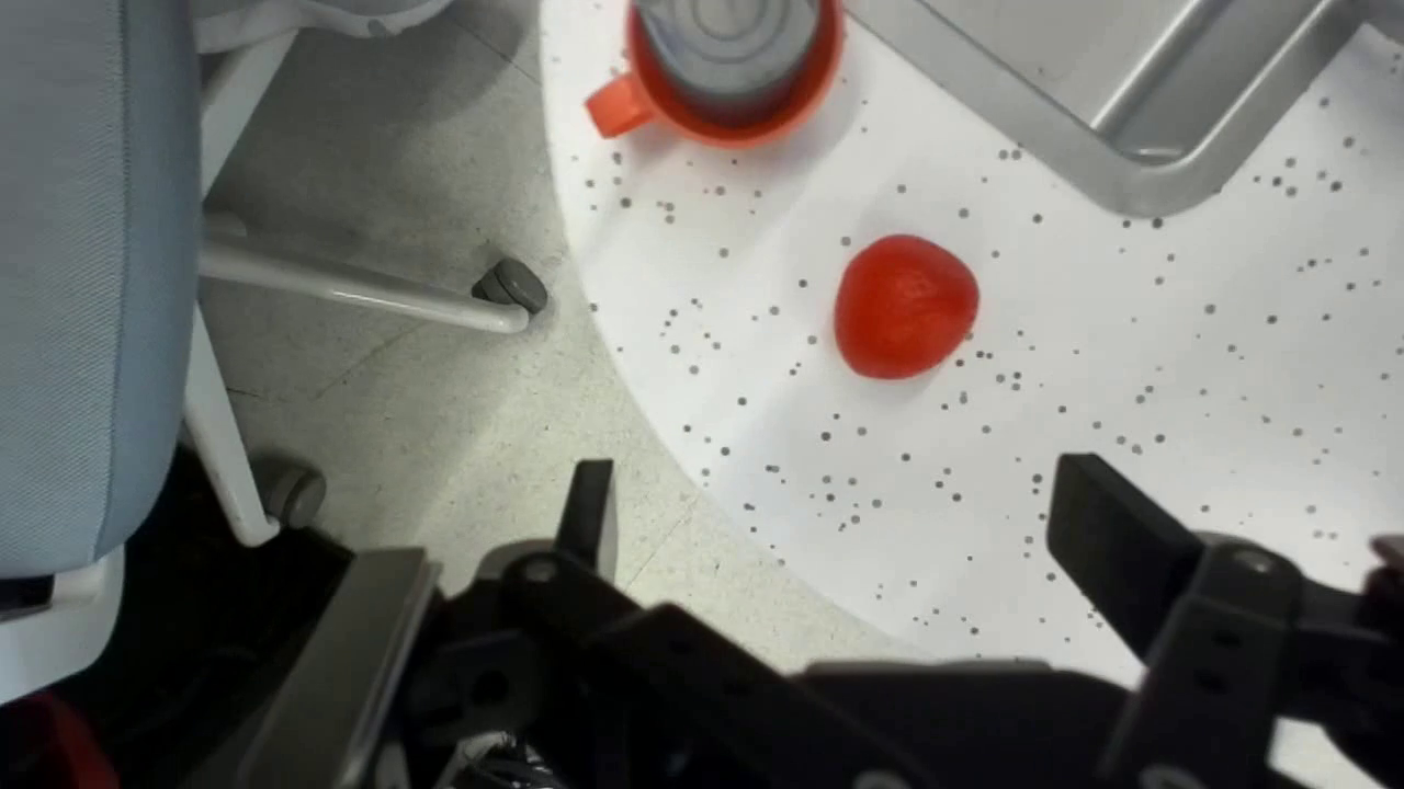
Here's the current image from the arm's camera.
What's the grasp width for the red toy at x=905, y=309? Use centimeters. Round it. 4 centimeters.
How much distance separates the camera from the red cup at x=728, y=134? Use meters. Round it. 0.22 meters.
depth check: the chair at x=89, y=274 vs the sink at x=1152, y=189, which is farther The chair.
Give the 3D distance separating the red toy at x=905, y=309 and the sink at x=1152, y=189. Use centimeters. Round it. 8 centimeters.
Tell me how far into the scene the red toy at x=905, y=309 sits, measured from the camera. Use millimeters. 245 millimeters.
